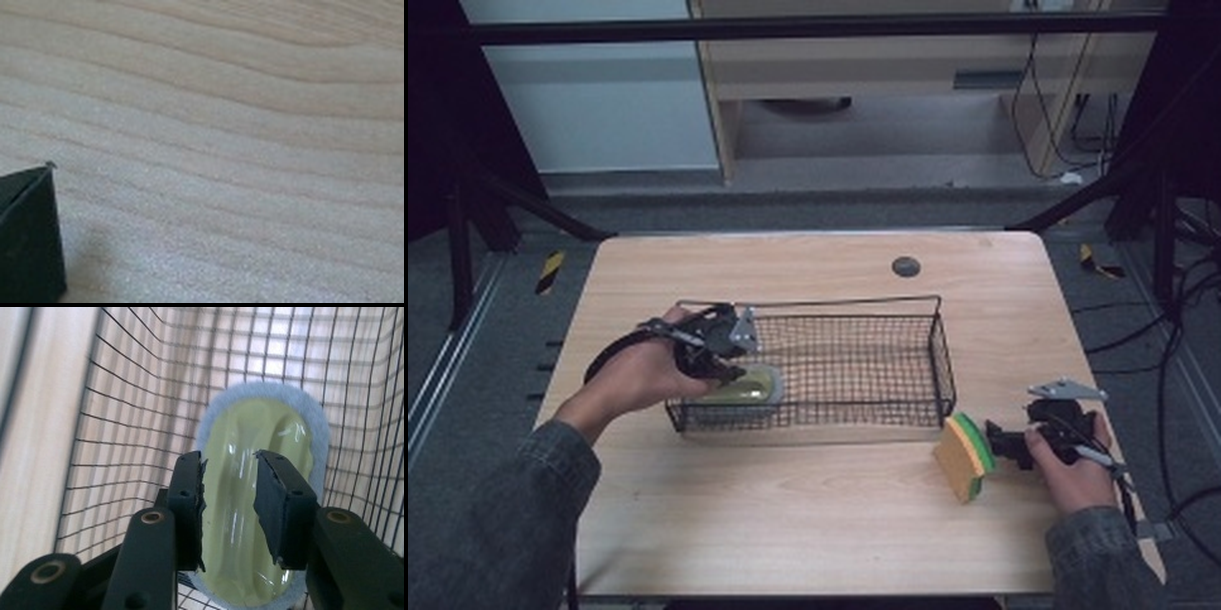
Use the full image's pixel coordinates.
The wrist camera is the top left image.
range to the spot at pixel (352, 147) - 4.1 inches.
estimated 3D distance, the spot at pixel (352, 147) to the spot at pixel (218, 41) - 1.6 inches.
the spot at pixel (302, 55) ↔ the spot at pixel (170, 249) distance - 2.0 inches.
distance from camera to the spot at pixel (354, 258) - 3.7 inches.
